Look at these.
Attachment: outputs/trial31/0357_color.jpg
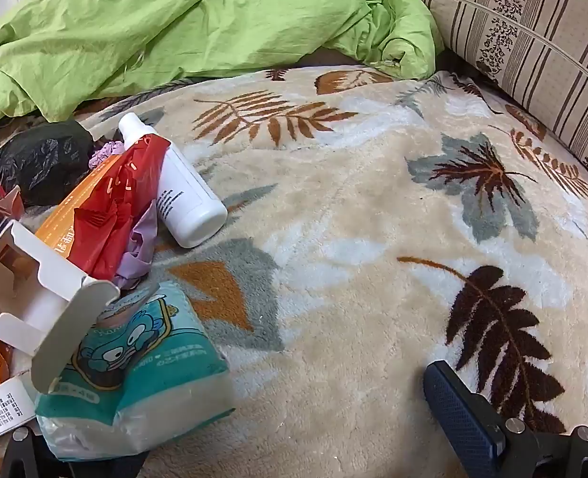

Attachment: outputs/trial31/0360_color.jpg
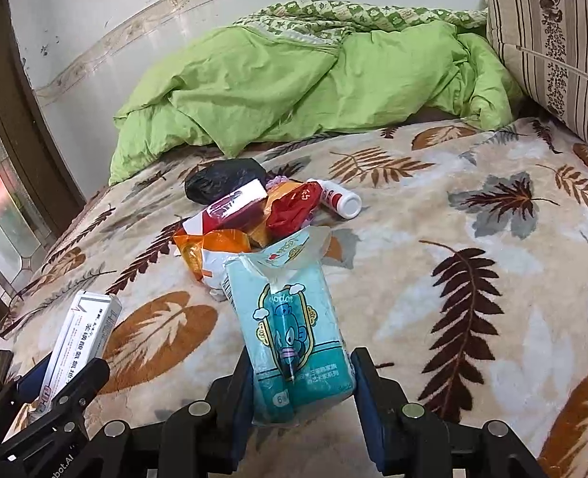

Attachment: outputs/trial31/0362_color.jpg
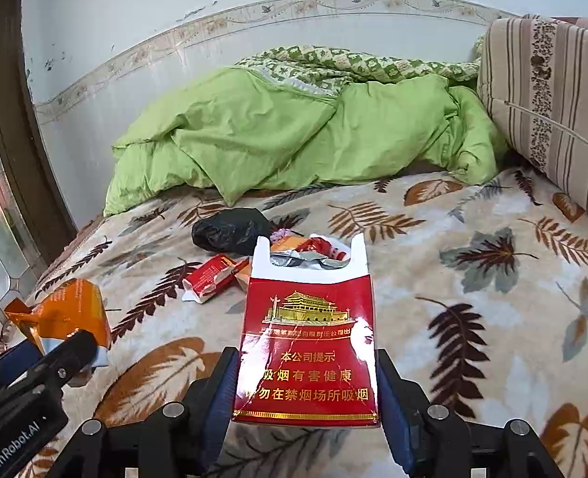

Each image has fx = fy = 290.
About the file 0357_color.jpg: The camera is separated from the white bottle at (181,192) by 0.14 m.
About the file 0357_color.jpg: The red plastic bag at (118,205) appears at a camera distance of 0.12 m.
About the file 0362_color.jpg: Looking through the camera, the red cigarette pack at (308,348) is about 0.11 m away.
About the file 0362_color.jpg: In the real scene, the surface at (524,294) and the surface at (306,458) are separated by 0.29 m, point to point.
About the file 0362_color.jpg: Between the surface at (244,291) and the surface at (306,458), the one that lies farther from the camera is the surface at (244,291).
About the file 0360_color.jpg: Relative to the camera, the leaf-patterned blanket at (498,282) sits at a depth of 0.19 m.
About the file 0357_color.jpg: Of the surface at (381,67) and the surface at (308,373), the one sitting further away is the surface at (381,67).
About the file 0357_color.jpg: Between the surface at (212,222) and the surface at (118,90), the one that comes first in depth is the surface at (212,222).
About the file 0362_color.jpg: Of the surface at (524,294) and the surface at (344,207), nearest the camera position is the surface at (524,294).
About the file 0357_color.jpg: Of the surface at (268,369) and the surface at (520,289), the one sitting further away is the surface at (520,289).
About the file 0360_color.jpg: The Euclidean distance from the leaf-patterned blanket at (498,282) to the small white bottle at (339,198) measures 0.19 m.
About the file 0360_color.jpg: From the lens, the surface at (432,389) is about 0.15 m away.
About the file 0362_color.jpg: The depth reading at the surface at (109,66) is 0.80 m.
